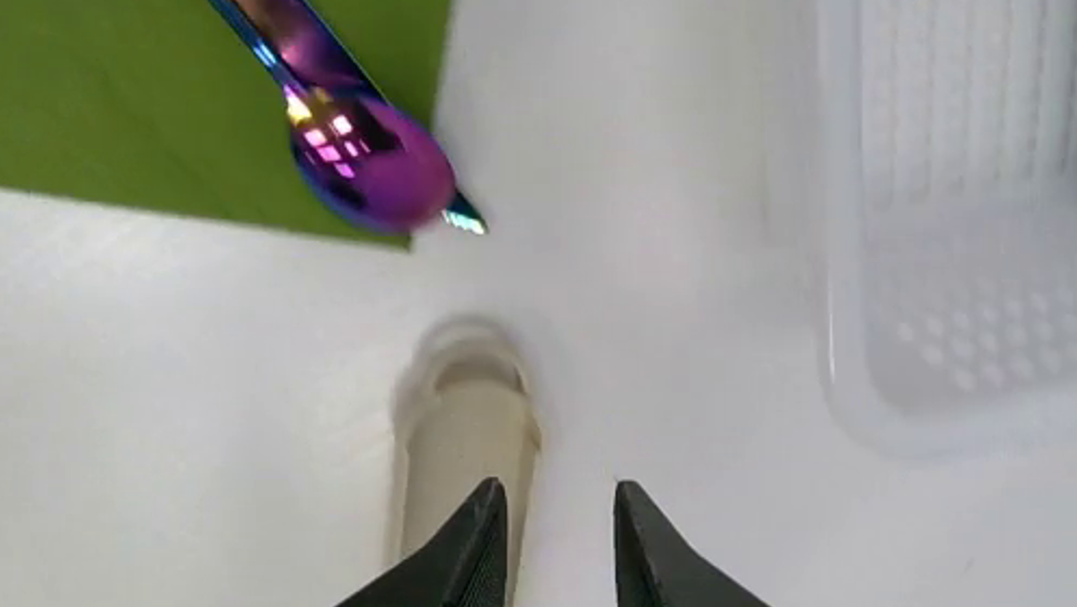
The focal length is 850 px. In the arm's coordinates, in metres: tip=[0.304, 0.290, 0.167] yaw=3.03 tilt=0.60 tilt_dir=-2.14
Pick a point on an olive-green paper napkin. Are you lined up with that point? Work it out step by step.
Olive-green paper napkin: at (48, 70)
Spot straight below the gripper: (435, 297)
Error right in the image ~ -0.104 m
Error up in the image ~ 0.072 m
Image right, in the arm's axes = (cos(yaw), sin(yaw)) = (cos(3.03), sin(3.03)) = (-0.994, 0.111)
Image up, in the arm's axes = (-sin(yaw), cos(yaw)) = (-0.111, -0.994)
Move = error right * image right + error up * image up = -0.104 * (-0.994, 0.111) + 0.072 * (-0.111, -0.994) = (0.095, -0.083) m
Target = tip + move = (0.304, 0.290) + (0.095, -0.083) = (0.399, 0.207) m
Length of the move = sqrt(0.095**2 + (-0.083)**2) = 0.126 m
Lined up (within 0.02 m)? 0.126 >= 0.02, so no
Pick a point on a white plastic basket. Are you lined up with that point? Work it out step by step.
White plastic basket: at (958, 360)
Spot straight below the gripper: (435, 297)
Error right in the image ~ 0.152 m
Error up in the image ~ -0.013 m
Image right, in the arm's axes = (cos(yaw), sin(yaw)) = (cos(3.03), sin(3.03)) = (-0.994, 0.111)
Image up, in the arm's axes = (-sin(yaw), cos(yaw)) = (-0.111, -0.994)
Move = error right * image right + error up * image up = 0.152 * (-0.994, 0.111) + (-0.013) * (-0.111, -0.994) = (-0.150, 0.030) m
Target = tip + move = (0.304, 0.290) + (-0.150, 0.030) = (0.154, 0.320) m
Length of the move = sqrt((-0.150)**2 + 0.030**2) = 0.153 m
Lined up (within 0.02 m)? 0.153 >= 0.02, so no
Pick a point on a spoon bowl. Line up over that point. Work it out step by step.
Spoon bowl: at (345, 152)
Spot straight below the gripper: (435, 297)
Error right in the image ~ -0.027 m
Error up in the image ~ 0.049 m
Image right, in the arm's axes = (cos(yaw), sin(yaw)) = (cos(3.03), sin(3.03)) = (-0.994, 0.111)
Image up, in the arm's axes = (-sin(yaw), cos(yaw)) = (-0.111, -0.994)
Move = error right * image right + error up * image up = -0.027 * (-0.994, 0.111) + 0.049 * (-0.111, -0.994) = (0.021, -0.052) m
Target = tip + move = (0.304, 0.290) + (0.021, -0.052) = (0.325, 0.238) m
Length of the move = sqrt(0.021**2 + (-0.052)**2) = 0.056 m
Already lined up (within 0.02 m)? 0.056 >= 0.02, so no
